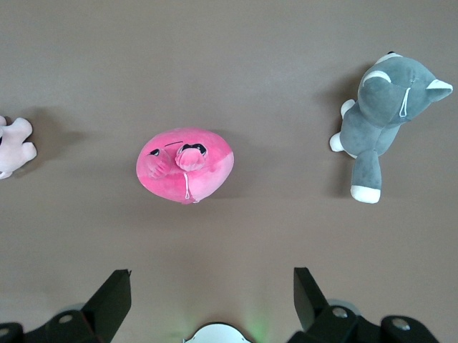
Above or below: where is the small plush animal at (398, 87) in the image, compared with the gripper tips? above
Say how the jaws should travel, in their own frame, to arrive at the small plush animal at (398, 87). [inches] right: 11.1; up: 6.4; forward: 11.5
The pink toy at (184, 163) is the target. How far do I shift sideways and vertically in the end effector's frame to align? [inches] left: 2.3; up: 1.6
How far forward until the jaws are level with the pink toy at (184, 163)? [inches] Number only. 10.9
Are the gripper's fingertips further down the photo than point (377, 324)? no
